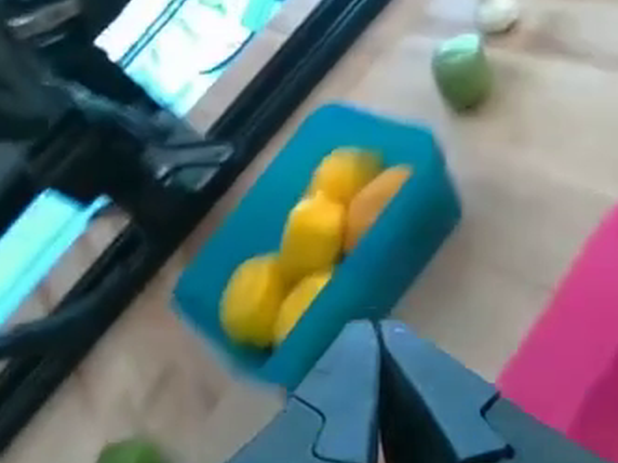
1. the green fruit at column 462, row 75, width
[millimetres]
38
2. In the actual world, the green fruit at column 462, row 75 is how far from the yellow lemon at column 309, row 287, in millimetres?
188
